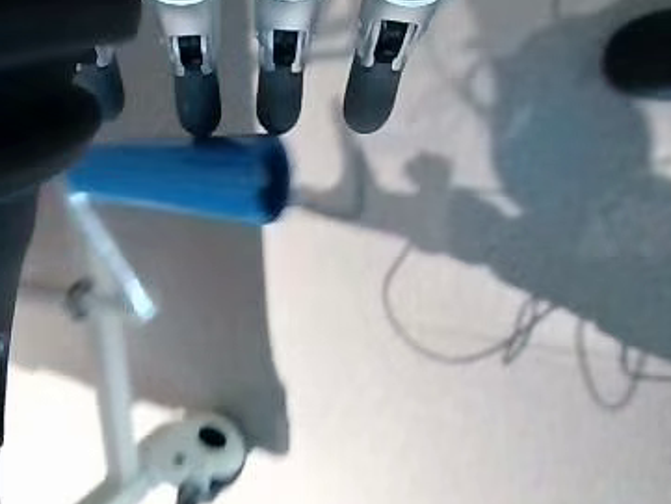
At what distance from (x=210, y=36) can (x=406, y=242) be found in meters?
0.494

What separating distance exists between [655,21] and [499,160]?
153 millimetres

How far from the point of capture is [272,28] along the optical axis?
0.549ft

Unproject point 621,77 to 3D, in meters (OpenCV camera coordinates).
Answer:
(0.224, -0.141, 0.536)

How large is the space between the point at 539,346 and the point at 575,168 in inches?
6.78

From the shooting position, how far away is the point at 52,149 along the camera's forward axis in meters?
0.062

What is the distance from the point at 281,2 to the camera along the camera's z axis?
0.157 metres

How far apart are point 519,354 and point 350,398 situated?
0.190 meters

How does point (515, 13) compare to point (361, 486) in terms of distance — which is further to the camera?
point (361, 486)

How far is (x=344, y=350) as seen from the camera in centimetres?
69.4

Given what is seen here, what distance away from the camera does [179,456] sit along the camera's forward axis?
2.213 feet

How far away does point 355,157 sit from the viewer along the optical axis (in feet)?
2.086

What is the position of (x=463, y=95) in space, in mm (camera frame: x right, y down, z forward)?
(116, -146, 591)

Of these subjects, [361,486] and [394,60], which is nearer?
[394,60]

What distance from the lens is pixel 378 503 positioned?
727mm

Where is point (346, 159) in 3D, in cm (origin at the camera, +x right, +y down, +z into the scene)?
(1.0, -9.8, 63.9)

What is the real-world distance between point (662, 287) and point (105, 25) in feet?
1.969

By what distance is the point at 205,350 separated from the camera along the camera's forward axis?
77.2 cm

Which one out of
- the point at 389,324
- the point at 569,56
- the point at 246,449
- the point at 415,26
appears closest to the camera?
the point at 415,26

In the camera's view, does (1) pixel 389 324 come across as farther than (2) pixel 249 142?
Yes

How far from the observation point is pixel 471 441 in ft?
2.191

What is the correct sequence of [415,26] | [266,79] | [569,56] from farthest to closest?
[569,56] → [266,79] → [415,26]

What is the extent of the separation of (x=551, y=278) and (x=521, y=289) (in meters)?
0.027
